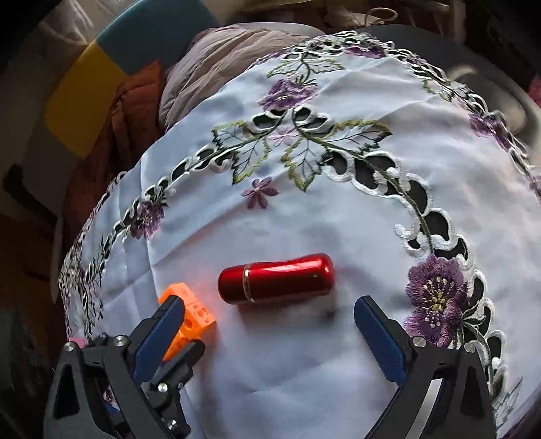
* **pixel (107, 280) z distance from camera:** 21.4 cm
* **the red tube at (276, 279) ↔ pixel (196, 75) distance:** 42.7 cm
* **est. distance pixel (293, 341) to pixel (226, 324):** 5.1 cm
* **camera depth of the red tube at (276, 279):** 11.6 cm
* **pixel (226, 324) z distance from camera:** 14.1 cm
